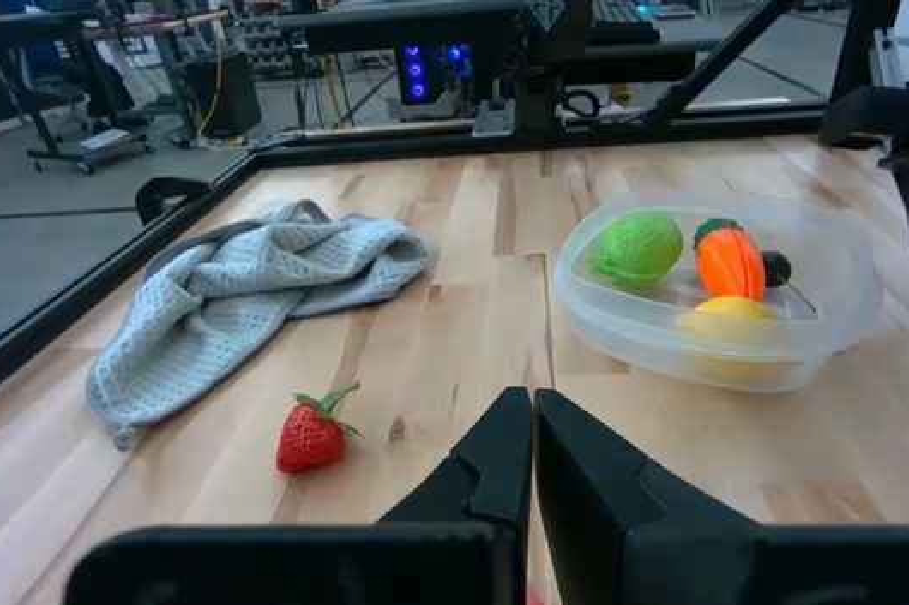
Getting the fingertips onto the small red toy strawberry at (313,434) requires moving 93 millimeters to the left, 93 millimeters down and 139 millimeters forward.
